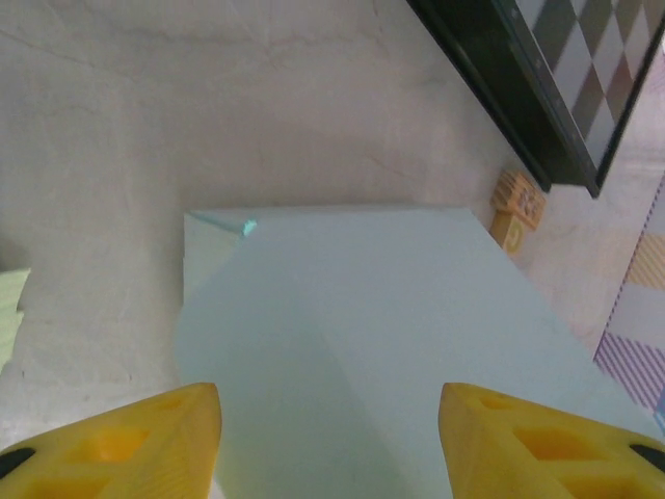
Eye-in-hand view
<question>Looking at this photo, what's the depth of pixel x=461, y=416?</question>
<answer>3.1 in</answer>
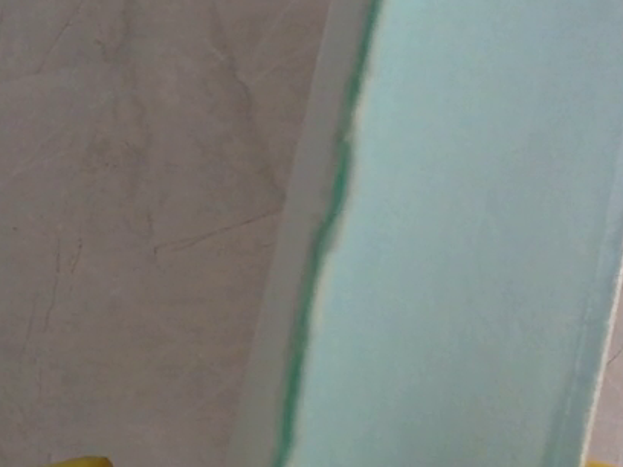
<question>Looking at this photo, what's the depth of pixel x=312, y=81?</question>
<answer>7.1 in</answer>
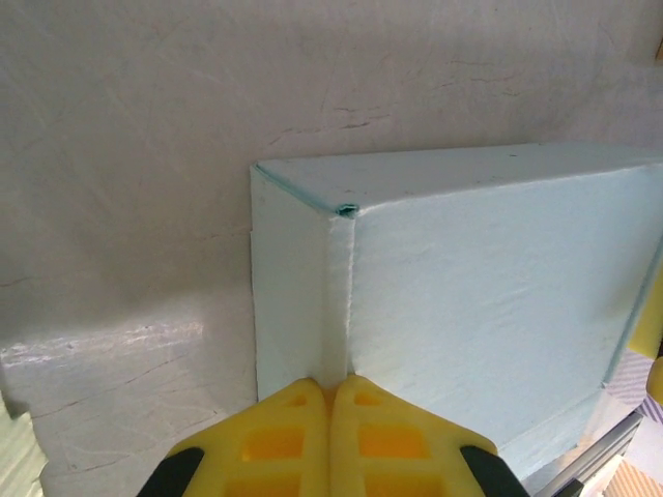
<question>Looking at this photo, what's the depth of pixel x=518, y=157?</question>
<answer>5.0 in</answer>
